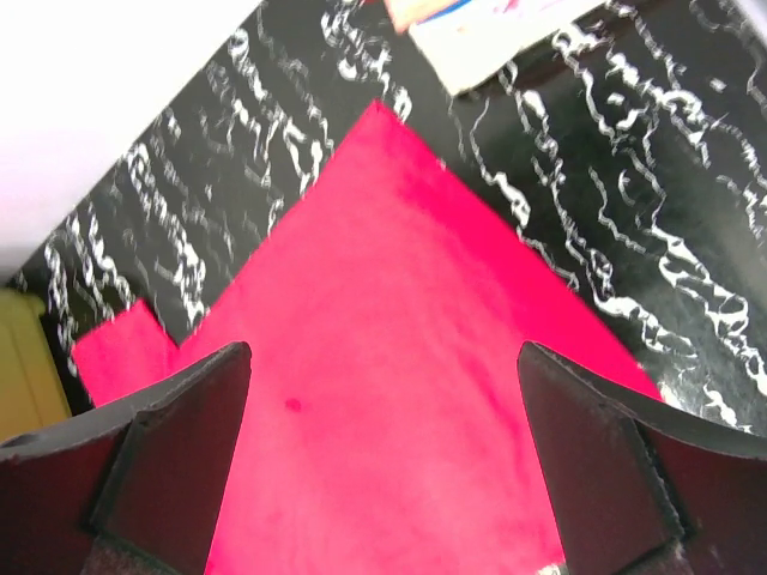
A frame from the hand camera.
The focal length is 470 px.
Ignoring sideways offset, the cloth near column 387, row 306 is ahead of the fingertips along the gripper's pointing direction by 0.212 meters.
